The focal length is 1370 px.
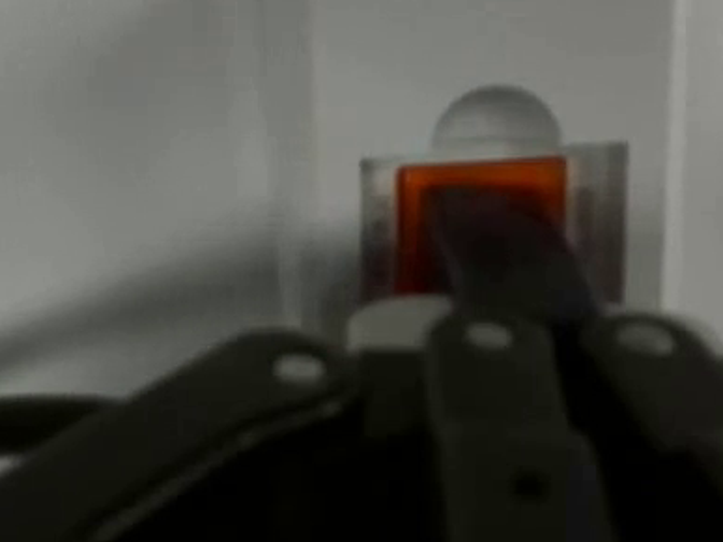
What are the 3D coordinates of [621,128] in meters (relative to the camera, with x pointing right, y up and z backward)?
(0.033, 0.018, -0.175)

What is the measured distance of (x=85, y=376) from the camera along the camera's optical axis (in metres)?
0.213

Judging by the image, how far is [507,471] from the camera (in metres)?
0.102

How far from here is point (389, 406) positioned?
0.421 ft

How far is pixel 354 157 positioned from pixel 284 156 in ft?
0.064

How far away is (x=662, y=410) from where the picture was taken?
12.1 cm

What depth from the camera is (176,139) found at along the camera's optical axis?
201 mm

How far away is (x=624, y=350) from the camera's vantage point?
5.13 inches

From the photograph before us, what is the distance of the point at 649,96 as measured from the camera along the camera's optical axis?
6.88 inches

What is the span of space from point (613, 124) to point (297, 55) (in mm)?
41

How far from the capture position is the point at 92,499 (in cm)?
10.3

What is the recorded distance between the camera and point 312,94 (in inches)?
6.64

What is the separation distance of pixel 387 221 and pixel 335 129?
0.014 m

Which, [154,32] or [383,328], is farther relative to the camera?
[154,32]

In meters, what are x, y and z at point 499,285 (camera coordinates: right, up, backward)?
(0.014, -0.001, -0.144)

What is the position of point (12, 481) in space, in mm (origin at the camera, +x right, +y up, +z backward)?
(-27, -16, -105)

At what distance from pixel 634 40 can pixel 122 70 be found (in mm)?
73

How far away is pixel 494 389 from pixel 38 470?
1.55 inches

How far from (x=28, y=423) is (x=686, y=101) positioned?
112 millimetres
